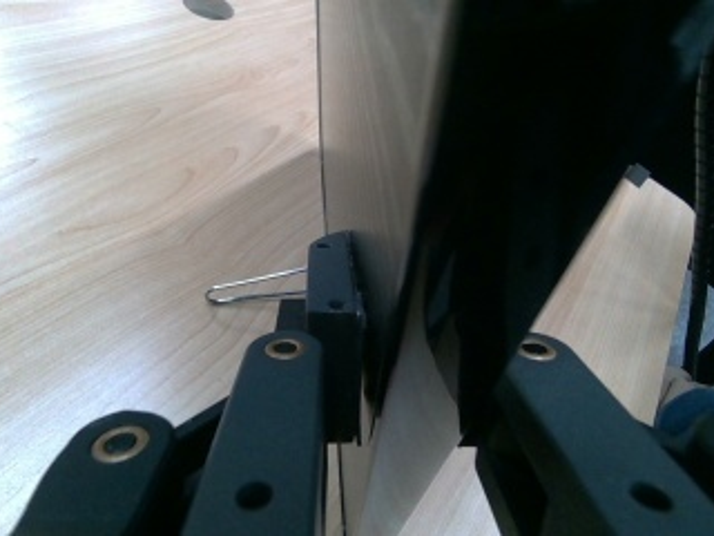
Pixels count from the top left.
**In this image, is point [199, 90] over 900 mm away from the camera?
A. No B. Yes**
A

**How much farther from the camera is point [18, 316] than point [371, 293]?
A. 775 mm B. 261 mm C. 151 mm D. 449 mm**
C

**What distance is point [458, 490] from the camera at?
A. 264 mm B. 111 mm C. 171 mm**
A

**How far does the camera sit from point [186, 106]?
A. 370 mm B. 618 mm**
A

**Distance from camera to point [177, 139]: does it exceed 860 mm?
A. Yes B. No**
B

